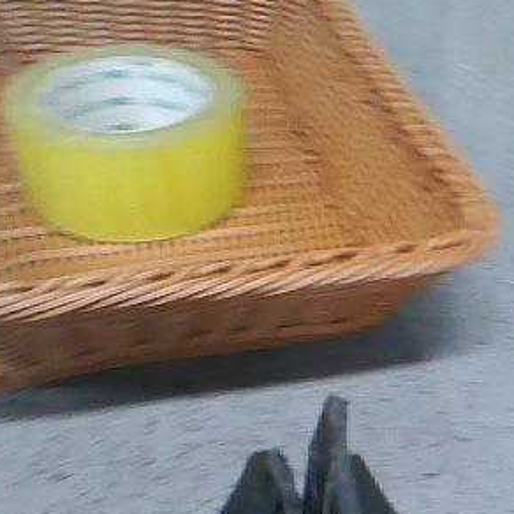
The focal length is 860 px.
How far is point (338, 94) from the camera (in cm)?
46.9
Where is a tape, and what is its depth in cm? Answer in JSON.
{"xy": [115, 106], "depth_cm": 45.6}
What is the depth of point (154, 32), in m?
0.565
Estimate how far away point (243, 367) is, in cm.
36.2
